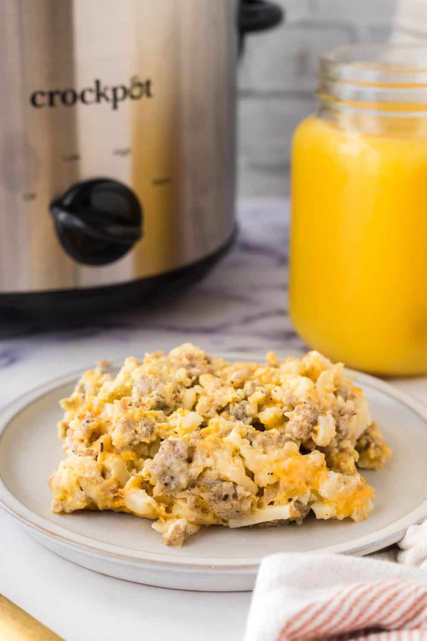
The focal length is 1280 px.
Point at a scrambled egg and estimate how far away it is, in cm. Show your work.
Position in the image: (218, 443)
Edges: (65, 443), (384, 443)
Size in the image = 384 - 65 = 319 px
Real size: about 13.1 cm
Distance = focal length * real size / size in the image = 1280 * 13.1 / 319 = 52.6 cm
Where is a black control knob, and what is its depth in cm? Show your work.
Position in the image: (98, 220)
Edges: (55, 224), (142, 217)
Size in the image = sqrt((142 - 55)^2 + (224 - 217)^2) = 87 px
Real size: about 4.5 cm
Distance = focal length * real size / size in the image = 1280 * 4.5 / 87 = 66.2 cm
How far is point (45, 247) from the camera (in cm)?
66.9
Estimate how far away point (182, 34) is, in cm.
67.4
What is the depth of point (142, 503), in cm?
50.7
